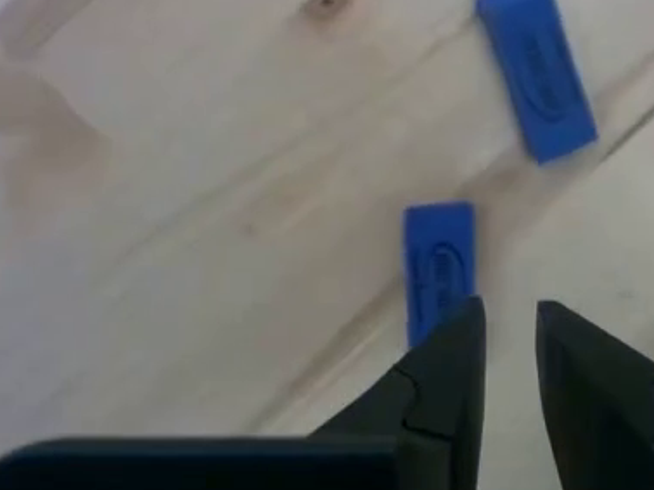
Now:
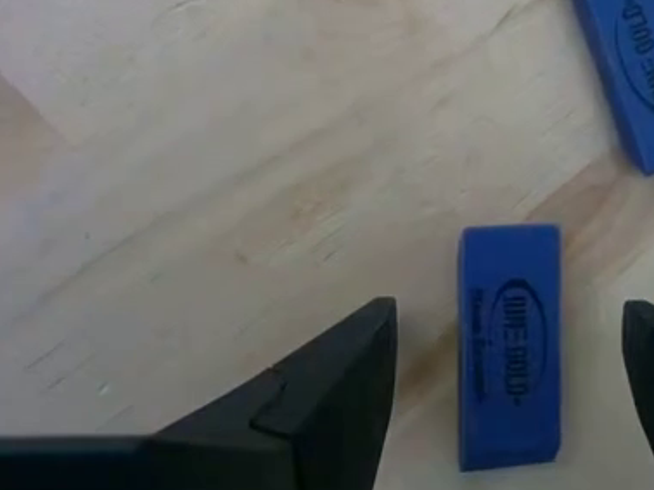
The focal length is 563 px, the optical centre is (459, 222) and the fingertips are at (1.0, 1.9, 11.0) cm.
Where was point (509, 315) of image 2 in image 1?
[438, 267]
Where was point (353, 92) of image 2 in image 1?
[322, 108]
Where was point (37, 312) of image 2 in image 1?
[105, 273]
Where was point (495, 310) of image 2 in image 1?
[429, 264]
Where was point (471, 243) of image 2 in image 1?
[411, 218]
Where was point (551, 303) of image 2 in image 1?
[468, 258]
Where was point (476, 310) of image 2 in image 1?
[415, 264]
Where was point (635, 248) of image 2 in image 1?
[534, 215]
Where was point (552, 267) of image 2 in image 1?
[469, 233]
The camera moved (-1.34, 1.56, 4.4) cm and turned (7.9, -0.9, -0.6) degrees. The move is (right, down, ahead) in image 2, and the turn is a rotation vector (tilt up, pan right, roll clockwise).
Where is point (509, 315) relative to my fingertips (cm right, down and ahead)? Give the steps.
Match in image 1: (438, 267)
Lens distortion: small
With the camera's turn undone = (438, 267) rotated by (-7.9, 0.9, 0.6) degrees = (446, 346)
Disparity in x = 446 − 509 = -63 px
Pixels from centre = 446 − 459 = -13 px
Depth = (focal length × move right − pixels from centre × move ahead) / disparity = (563 × (-1.34) − (-13) × 4.4) / (-63) = (-754.42 − (-57.2)) / (-63) = -697.22 / (-63) = 11.1 cm
Right of the camera = (x − centre x) × depth / focal length = (509 − 459) × 11.1 / 563 = 1.0 cm
Down from the camera = (y − centre y) × depth / focal length = (315 − 222) × 11.1 / 563 = 1.8 cm
Offset = (right, down, depth) − fingertips = (1.0, 1.8, 11.1) − (1.0, 1.9, 11.0) = (0.0, -0.1, 0.1) cm
Between the fingers? yes
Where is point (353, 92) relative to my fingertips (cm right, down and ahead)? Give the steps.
Match in image 1: (322, 108)
Lens distortion: small
With the camera's turn undone = (322, 108) rotated by (-7.9, 0.9, 0.6) degrees = (335, 186)
Disparity in y = 186 − 92 = 94 px
Pixels from centre = 186 − 222 = -36 px
Depth = (focal length × move down − pixels from centre × move ahead) / disparity = (563 × 1.56 − (-36) × 4.4) / 94 = (878.28 − (-158.4)) / 94 = 1036.68 / 94 = 11.0 cm
Right of the camera = (x − centre x) × depth / focal length = (353 − 459) × 11.0 / 563 = -2.1 cm
Down from the camera = (y − centre y) × depth / focal length = (92 − 222) × 11.0 / 563 = -2.5 cm
Offset = (right, down, depth) − fingertips = (-2.1, -2.5, 11.0) − (1.0, 1.9, 11.0) = (-3.1, -4.4, 0.0) cm
Between the fingers? no
